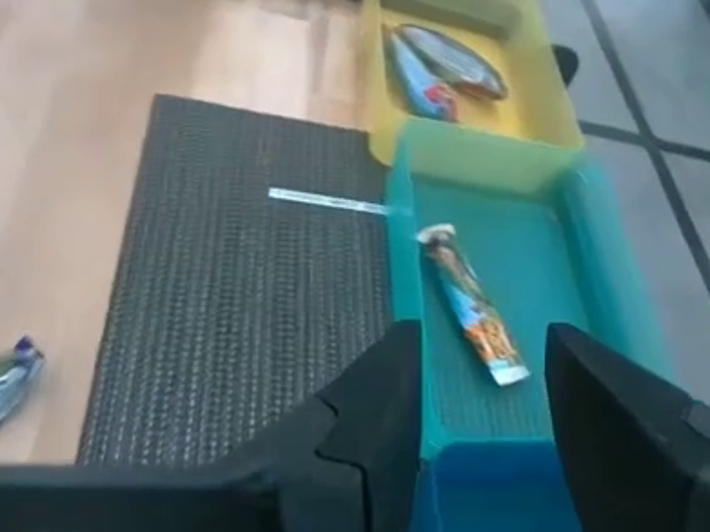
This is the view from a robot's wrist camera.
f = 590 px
From the look of it, point (22,233) is 15.8 inches from the camera.
From the look of it, point (146,169) is 17.7 inches from the camera.
From the look of it, point (420,40) is 23.0 inches from the camera.
From the look of it, point (229,169) is 18.5 inches from the camera.
From the look of it, point (676,244) is 71.9 inches from the camera.
From the look of it, point (678,253) is 71.1 inches from the camera.
From the viewpoint of this photo, point (251,345) is 15.5 inches away.
